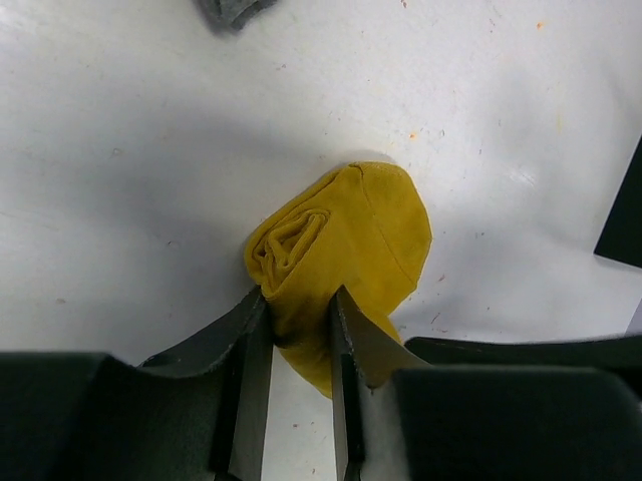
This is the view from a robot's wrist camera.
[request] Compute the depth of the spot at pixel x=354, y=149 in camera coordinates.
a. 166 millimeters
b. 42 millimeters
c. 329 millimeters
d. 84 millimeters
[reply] a. 166 millimeters
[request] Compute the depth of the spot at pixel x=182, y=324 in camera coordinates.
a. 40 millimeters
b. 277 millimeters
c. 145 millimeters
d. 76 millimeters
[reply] c. 145 millimeters
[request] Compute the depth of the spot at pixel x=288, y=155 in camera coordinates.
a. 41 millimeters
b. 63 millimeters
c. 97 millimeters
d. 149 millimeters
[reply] d. 149 millimeters
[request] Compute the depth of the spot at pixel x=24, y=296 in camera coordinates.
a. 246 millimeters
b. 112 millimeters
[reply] b. 112 millimeters
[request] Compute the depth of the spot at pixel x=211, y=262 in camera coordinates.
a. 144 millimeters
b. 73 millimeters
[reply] a. 144 millimeters
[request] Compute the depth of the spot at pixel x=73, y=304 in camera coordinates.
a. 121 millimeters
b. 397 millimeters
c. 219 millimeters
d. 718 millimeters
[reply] a. 121 millimeters
